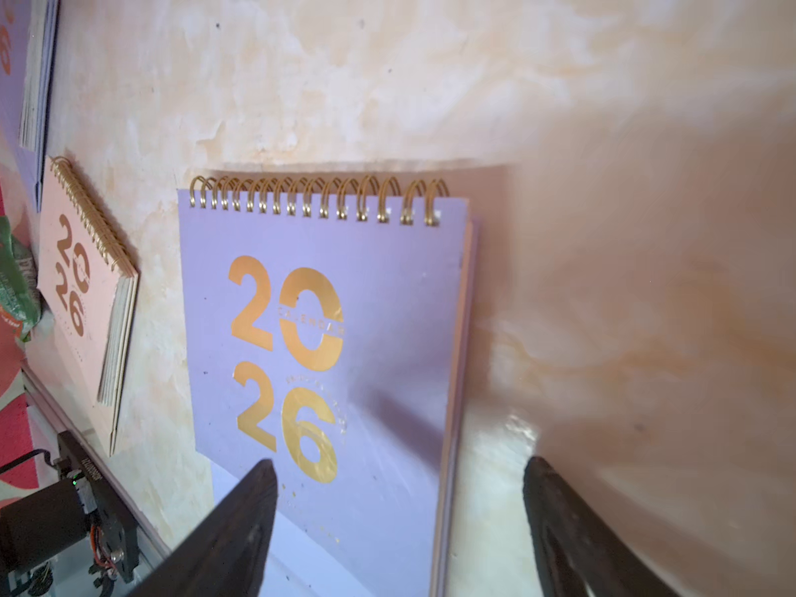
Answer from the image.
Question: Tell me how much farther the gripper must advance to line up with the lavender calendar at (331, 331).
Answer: 38 millimetres

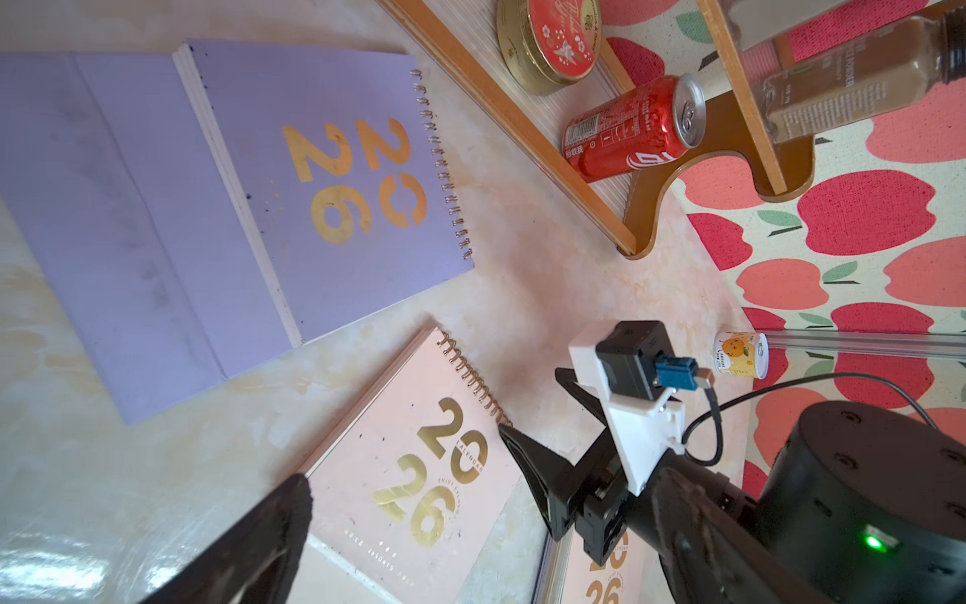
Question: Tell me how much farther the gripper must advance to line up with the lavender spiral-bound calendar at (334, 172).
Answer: 153 millimetres

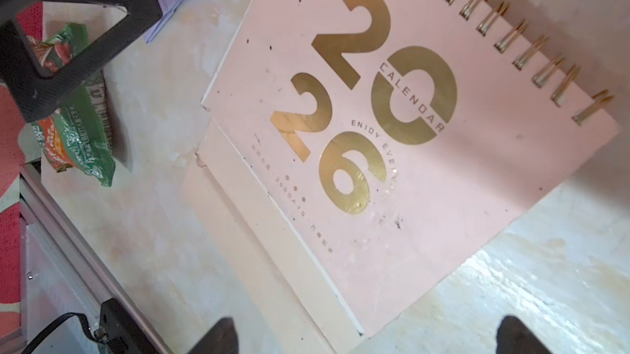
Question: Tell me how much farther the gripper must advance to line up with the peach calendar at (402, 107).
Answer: 86 millimetres

